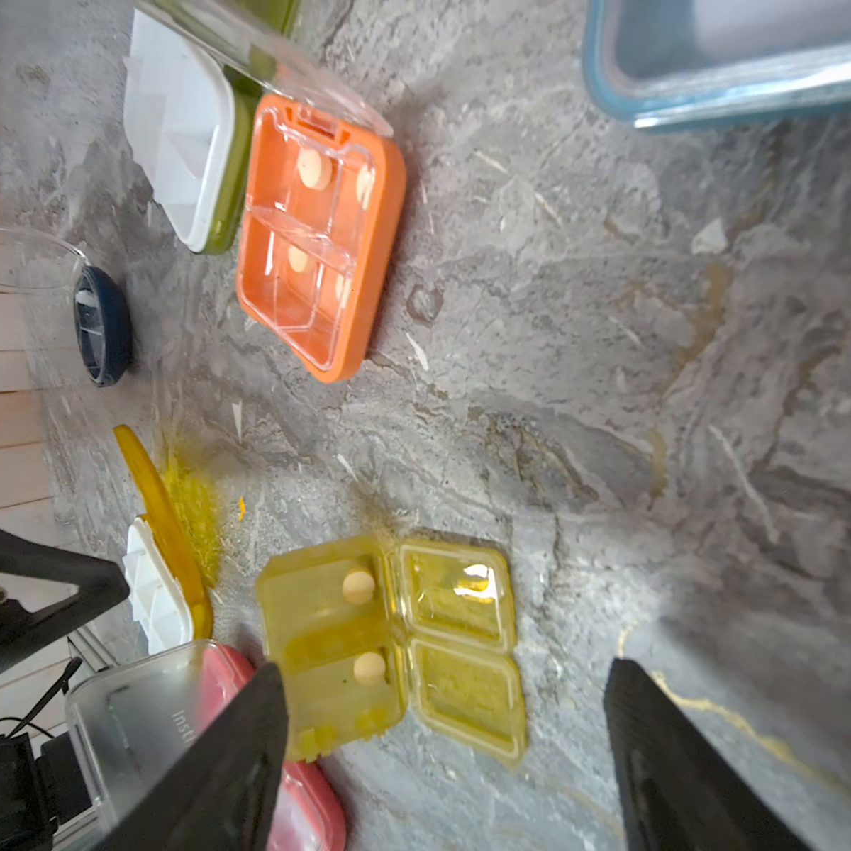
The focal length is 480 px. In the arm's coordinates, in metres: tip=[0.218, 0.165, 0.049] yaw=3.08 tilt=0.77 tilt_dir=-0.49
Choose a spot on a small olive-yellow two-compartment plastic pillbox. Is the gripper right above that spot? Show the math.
Small olive-yellow two-compartment plastic pillbox: pixel (388, 641)
Where the gripper would land: (558, 605)
Gap right in the picture ~ -0.057 m
Gap up in the picture ~ -0.030 m
Picture right, in the arm's axes = (cos(yaw), sin(yaw)) = (cos(3.08), sin(3.08)) = (-0.998, 0.062)
Picture up, in the arm's axes = (-sin(yaw), cos(yaw)) = (-0.062, -0.998)
Move = gap right * picture right + gap up * picture up = -0.057 * (-0.998, 0.062) + (-0.030) * (-0.062, -0.998) = (0.059, 0.026) m
Target = tip + move = (0.218, 0.165) + (0.059, 0.026) = (0.277, 0.191) m
Distance to move = sqrt(0.059**2 + 0.026**2) = 0.064 m
Lined up (within 0.02 m)? 0.064 >= 0.02, so no
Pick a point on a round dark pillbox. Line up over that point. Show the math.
Round dark pillbox: pixel (101, 323)
Where the gripper would land: (558, 605)
Gap right in the picture ~ -0.311 m
Gap up in the picture ~ 0.069 m
Picture right, in the arm's axes = (cos(yaw), sin(yaw)) = (cos(3.08), sin(3.08)) = (-0.998, 0.062)
Picture up, in the arm's axes = (-sin(yaw), cos(yaw)) = (-0.062, -0.998)
Move = gap right * picture right + gap up * picture up = -0.311 * (-0.998, 0.062) + 0.069 * (-0.062, -0.998) = (0.306, -0.088) m
Target = tip + move = (0.218, 0.165) + (0.306, -0.088) = (0.524, 0.077) m
Distance to move = sqrt(0.306**2 + (-0.088)**2) = 0.318 m
Lined up already (within 0.02 m)? 0.318 >= 0.02, so no
